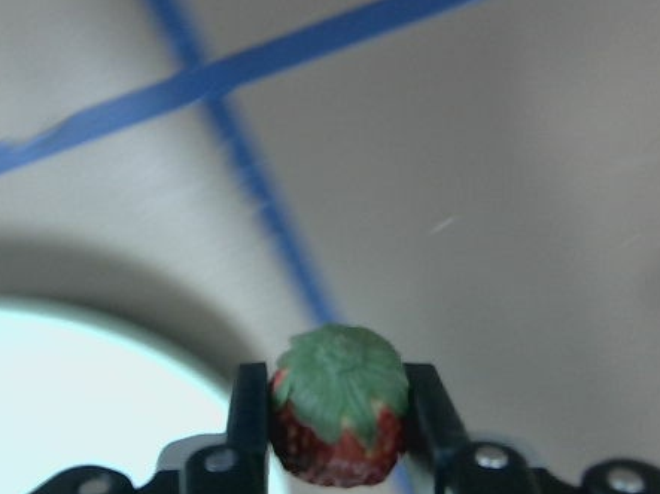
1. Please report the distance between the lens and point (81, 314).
24.6 cm.
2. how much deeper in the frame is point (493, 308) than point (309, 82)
4.8 cm.
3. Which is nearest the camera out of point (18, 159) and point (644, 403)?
Point (18, 159).
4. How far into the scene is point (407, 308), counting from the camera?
25.4 cm.
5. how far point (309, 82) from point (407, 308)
9.2 cm.
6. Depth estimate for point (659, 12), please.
20.2 cm.
